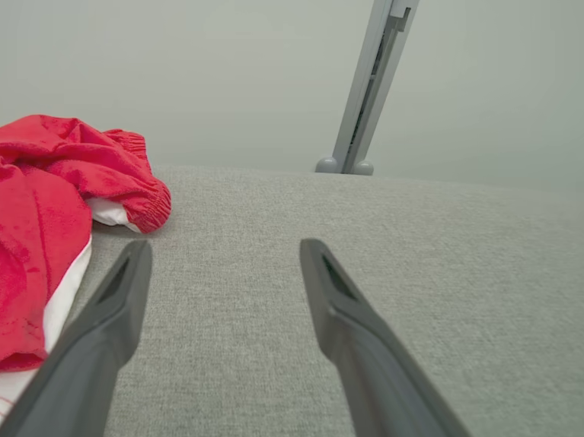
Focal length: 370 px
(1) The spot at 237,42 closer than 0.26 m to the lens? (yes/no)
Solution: No.
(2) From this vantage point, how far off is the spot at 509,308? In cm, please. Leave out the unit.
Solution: 24.5
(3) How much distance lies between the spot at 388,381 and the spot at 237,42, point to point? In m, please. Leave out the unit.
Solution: 0.636
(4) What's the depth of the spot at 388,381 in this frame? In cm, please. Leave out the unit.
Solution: 6.8
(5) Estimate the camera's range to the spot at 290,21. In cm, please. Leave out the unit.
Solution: 60.9
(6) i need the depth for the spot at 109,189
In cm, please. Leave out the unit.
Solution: 21.6
